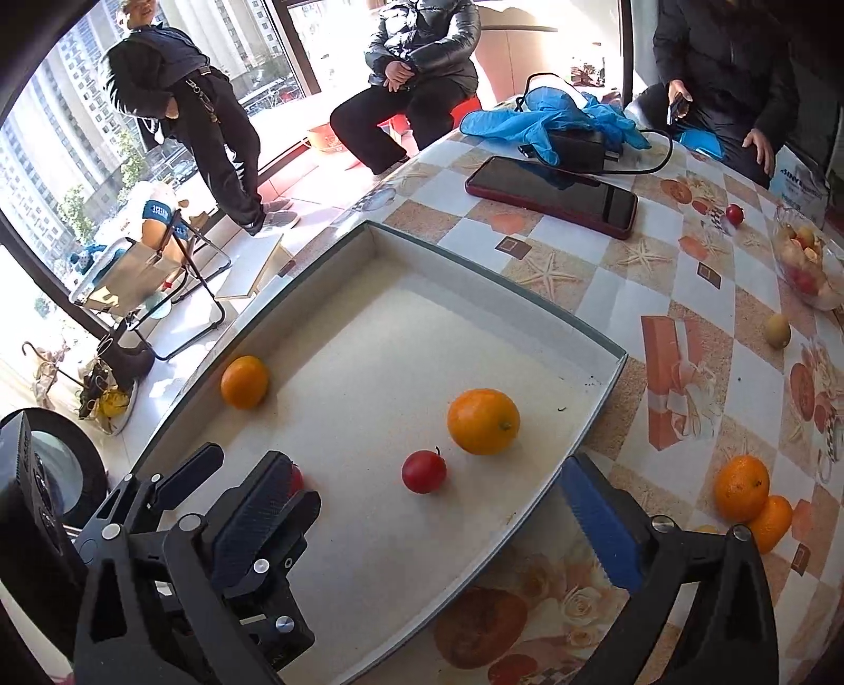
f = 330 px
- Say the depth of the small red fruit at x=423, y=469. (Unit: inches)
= 6.0
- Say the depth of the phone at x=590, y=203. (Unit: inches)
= 9.4
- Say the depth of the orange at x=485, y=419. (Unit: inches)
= 5.6
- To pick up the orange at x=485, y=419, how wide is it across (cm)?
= 3.4
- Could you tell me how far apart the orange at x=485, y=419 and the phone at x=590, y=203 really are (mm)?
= 227
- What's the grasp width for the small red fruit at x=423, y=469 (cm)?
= 2.2
